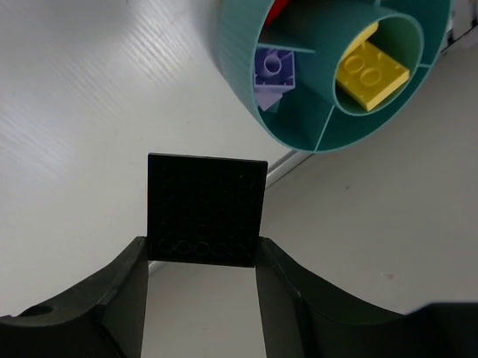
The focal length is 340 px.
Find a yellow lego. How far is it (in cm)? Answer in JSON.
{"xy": [370, 71], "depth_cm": 22.3}
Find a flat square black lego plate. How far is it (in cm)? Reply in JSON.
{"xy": [205, 207], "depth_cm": 14.3}
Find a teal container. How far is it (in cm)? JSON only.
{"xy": [231, 44], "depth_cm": 23.6}
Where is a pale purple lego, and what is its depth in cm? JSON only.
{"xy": [273, 69], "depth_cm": 23.4}
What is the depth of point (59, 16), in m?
0.24
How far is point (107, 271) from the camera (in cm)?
10.1
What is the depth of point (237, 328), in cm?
39.3
